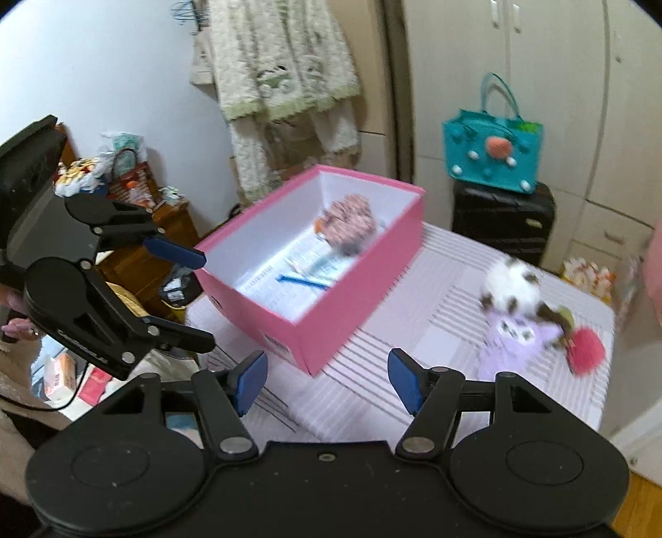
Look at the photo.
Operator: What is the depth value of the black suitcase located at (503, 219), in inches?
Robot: 32.1in
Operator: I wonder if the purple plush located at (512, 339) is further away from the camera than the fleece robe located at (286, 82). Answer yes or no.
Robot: No
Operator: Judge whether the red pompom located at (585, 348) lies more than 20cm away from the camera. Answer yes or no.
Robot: Yes
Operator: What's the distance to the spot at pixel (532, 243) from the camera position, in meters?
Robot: 0.807m
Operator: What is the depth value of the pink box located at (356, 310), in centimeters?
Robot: 35.8cm
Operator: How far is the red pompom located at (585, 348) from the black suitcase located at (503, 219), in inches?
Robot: 25.7in
